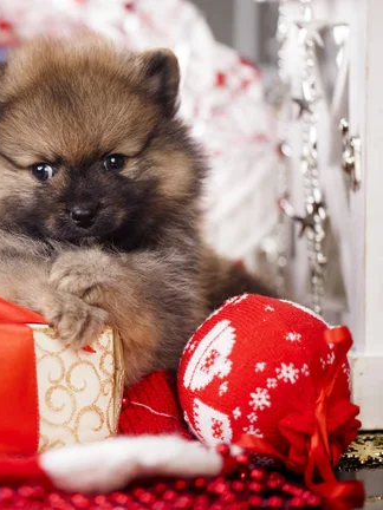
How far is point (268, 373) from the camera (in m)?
0.83
